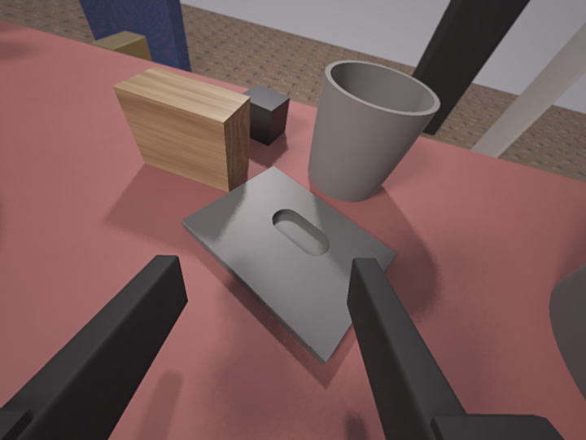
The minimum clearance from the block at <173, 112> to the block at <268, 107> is 0.031 m.
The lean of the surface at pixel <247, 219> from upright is 90 degrees.
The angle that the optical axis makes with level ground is 51 degrees.
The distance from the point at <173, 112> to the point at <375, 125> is 0.114 m.
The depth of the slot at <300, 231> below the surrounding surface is 0.006 m.
